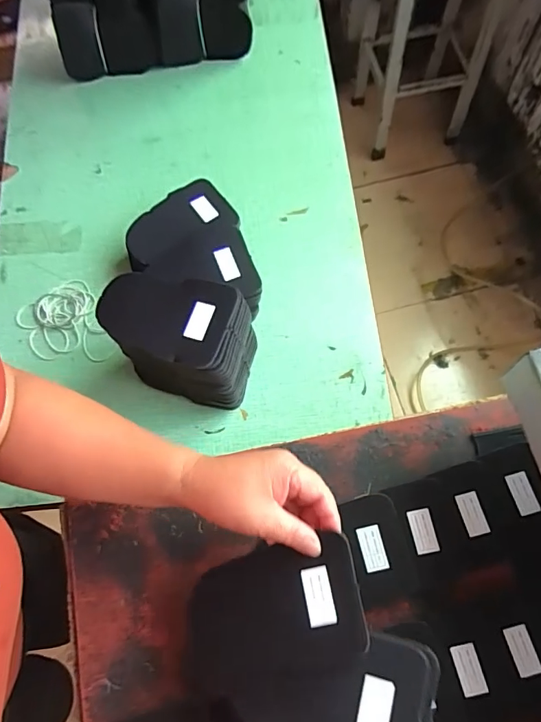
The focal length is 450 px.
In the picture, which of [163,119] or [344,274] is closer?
[344,274]

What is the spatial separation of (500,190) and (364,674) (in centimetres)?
163.1

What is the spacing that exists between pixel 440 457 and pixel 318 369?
197 millimetres

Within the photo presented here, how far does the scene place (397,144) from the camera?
66.88 inches

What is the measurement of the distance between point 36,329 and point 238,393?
0.980ft

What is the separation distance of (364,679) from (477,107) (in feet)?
6.126

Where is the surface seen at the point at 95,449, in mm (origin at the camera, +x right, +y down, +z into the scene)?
(-140, 74, 357)

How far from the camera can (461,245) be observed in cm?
157.6

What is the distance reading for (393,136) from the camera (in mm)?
1710

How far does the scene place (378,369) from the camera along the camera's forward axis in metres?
0.583

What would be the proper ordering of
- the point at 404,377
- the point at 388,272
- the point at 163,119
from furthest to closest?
the point at 388,272 > the point at 404,377 > the point at 163,119

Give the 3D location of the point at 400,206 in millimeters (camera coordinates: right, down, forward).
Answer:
(439, -493, 1630)

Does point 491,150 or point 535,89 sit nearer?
point 535,89

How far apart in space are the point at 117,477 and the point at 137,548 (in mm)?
110

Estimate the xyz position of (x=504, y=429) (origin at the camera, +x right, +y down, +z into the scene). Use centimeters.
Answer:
(24.2, 7.5, 45.6)

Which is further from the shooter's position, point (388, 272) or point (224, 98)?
point (388, 272)

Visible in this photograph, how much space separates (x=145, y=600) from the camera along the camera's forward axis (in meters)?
0.398

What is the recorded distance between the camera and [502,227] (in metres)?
1.551

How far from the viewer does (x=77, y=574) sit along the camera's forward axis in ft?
1.354

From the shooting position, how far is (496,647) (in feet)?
1.177

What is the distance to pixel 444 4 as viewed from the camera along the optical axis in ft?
5.100

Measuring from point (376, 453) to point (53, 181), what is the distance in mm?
628

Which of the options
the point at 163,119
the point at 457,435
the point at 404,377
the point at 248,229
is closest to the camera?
the point at 457,435
